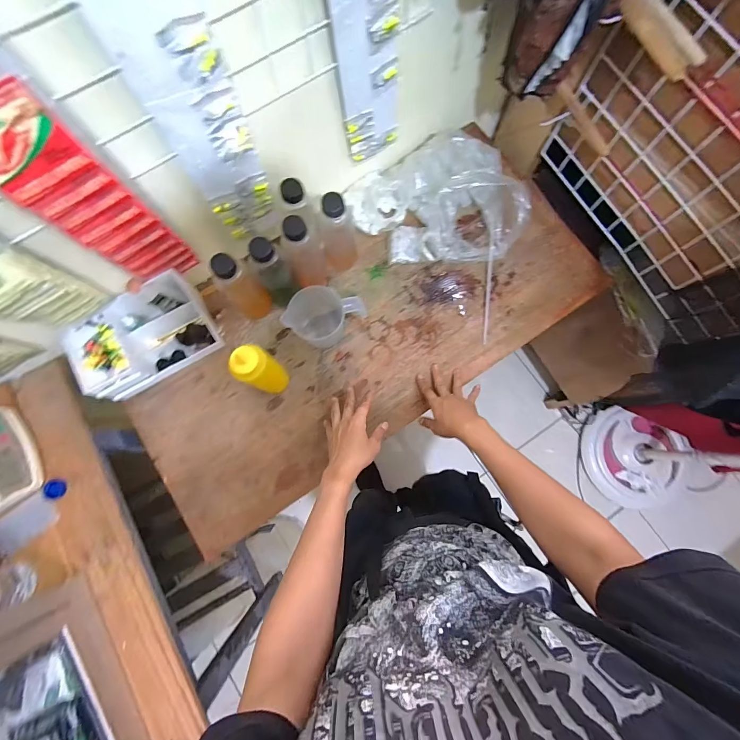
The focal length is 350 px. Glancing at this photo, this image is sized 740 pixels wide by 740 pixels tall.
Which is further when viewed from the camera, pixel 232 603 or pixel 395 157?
pixel 232 603

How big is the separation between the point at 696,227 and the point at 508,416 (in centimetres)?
99.1

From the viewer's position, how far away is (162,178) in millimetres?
523

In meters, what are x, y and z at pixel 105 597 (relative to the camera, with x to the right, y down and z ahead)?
(-0.428, 0.368, 0.572)

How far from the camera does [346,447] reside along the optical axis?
1.846 feet

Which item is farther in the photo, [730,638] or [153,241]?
[153,241]

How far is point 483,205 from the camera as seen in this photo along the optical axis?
742 millimetres

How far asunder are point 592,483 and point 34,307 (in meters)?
1.670

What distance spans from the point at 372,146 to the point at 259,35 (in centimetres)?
29.4

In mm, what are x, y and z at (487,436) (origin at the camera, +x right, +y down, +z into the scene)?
(179, 101, 538)

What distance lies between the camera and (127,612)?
568 mm

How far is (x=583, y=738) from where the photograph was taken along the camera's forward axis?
0.629ft

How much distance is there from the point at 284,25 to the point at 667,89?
0.579 meters

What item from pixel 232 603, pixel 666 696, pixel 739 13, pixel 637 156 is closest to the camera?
pixel 666 696

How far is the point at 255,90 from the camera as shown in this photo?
18.60 inches

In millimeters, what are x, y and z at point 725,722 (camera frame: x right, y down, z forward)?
(185, 183, 184)

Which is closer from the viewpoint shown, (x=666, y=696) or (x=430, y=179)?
(x=666, y=696)

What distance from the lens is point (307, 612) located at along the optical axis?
0.394m

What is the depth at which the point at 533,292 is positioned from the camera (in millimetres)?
743

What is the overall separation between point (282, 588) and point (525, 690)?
0.291 metres

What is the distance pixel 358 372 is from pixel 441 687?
1.721ft

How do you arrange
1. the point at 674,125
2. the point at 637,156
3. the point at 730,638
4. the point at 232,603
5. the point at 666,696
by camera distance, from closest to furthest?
the point at 666,696
the point at 730,638
the point at 674,125
the point at 637,156
the point at 232,603

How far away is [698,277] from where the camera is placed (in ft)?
2.096
